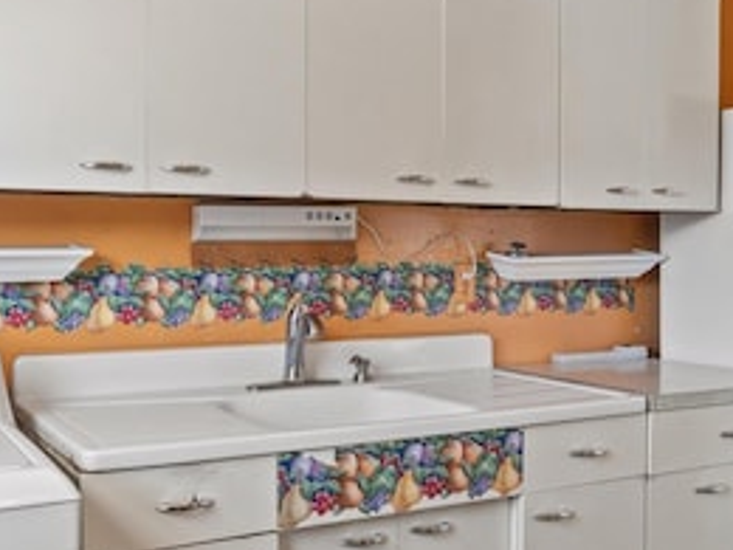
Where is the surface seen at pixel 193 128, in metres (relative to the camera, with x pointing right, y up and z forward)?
(-0.38, 0.32, 2.14)

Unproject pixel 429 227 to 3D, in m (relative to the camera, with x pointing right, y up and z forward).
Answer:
(0.18, 0.14, 2.88)

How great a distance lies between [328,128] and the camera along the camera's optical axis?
232 centimetres

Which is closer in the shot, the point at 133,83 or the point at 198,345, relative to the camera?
the point at 133,83

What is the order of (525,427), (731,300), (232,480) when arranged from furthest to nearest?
(731,300) → (525,427) → (232,480)

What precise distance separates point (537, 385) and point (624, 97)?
0.85m

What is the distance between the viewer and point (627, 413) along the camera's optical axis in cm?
246

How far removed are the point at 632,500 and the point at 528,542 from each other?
332mm

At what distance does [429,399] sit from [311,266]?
1.64 feet

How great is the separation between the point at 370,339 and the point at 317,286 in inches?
8.5

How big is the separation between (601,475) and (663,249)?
1066 millimetres

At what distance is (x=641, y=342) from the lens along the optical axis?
132 inches

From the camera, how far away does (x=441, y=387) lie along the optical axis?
2.63 m

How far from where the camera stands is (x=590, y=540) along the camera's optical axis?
2409 millimetres

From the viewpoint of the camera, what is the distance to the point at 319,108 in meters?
2.31

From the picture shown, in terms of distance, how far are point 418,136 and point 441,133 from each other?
2.8 inches

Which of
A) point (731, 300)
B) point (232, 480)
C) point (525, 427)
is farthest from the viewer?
point (731, 300)

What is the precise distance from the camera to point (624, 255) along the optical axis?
3128 millimetres

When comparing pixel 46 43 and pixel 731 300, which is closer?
pixel 46 43

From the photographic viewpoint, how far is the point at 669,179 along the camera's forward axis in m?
2.93

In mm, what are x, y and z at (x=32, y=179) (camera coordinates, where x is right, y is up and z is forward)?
(-674, 194, 1969)

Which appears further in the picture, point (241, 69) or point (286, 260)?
point (286, 260)

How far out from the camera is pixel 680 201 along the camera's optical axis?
297 cm
